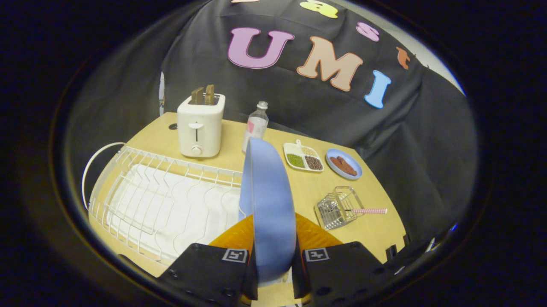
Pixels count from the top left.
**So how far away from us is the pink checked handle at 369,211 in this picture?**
The depth is 24.0 centimetres.

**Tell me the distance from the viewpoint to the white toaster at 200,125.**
30.6 centimetres, roughly.

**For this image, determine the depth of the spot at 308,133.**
Looks like 85.9 centimetres.

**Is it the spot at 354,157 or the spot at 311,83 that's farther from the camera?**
The spot at 354,157 is the more distant one.

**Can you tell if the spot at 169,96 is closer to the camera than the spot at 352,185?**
no

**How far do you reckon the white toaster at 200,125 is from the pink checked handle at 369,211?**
Straight line: 46.4 centimetres.

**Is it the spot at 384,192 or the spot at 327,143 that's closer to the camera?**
Should be the spot at 384,192.

